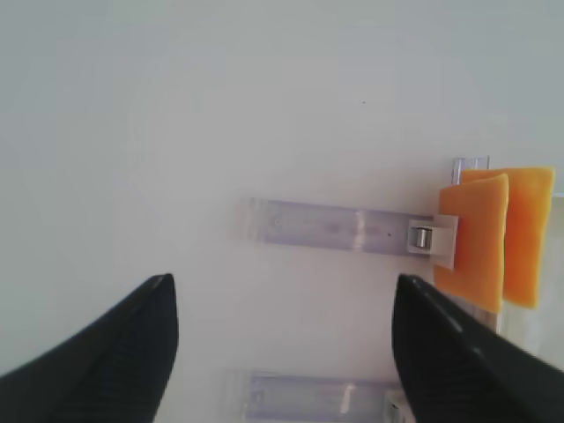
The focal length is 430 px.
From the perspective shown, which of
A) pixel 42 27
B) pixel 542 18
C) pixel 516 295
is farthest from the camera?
pixel 542 18

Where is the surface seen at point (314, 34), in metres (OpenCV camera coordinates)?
(0.025, -0.128, 0.351)

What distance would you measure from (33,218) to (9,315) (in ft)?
0.25

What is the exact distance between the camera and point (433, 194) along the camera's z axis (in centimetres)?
35.7

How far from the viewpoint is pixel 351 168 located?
13.89 inches

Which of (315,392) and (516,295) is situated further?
(315,392)

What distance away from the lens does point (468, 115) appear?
360 millimetres

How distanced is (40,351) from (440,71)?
38.3 cm

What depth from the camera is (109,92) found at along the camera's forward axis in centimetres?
33.8

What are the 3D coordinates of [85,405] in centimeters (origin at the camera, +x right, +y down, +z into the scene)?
(-3.0, 3.2, 6.5)

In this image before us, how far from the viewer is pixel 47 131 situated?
0.33 m

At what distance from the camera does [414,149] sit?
1.170 ft

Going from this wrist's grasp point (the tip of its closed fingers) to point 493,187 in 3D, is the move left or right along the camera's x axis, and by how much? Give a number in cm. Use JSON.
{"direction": "right", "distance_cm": 13.0}

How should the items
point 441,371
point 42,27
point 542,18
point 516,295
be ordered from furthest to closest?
point 542,18, point 42,27, point 516,295, point 441,371

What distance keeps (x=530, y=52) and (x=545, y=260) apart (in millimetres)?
174

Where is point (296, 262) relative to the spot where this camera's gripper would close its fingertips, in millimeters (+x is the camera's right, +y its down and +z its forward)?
(10, 28, 227)

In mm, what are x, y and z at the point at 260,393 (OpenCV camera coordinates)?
(-18, 158, 343)

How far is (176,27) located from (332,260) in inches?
8.79

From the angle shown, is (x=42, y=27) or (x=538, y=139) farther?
(x=538, y=139)

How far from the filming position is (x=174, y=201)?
1.117 ft

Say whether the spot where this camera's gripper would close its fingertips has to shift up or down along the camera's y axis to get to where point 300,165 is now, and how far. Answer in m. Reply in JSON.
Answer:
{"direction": "up", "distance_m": 0.050}

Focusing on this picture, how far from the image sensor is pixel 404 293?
0.364ft

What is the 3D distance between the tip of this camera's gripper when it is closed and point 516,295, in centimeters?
21.7

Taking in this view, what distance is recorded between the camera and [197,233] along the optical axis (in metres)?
0.34

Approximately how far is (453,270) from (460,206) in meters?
0.05

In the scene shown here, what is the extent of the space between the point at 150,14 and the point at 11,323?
26.0cm

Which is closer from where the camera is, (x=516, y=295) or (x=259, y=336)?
(x=516, y=295)
